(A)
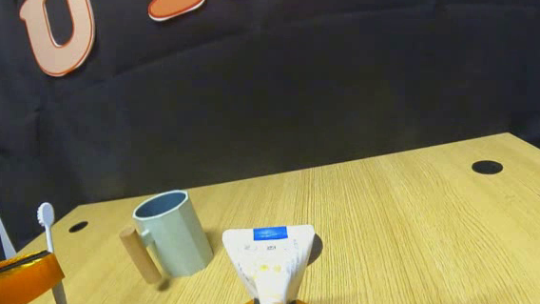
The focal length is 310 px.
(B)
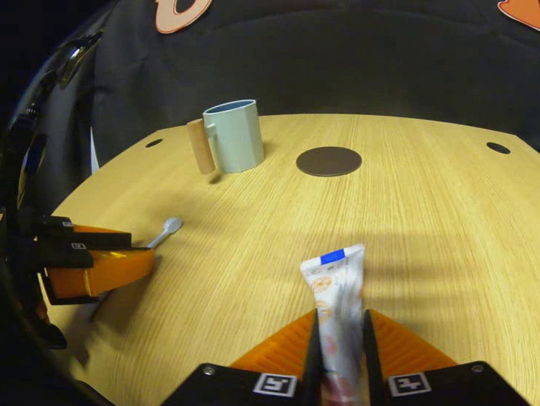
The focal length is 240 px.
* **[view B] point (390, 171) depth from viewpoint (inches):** 10.5
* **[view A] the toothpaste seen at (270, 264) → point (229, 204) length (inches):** 14.8
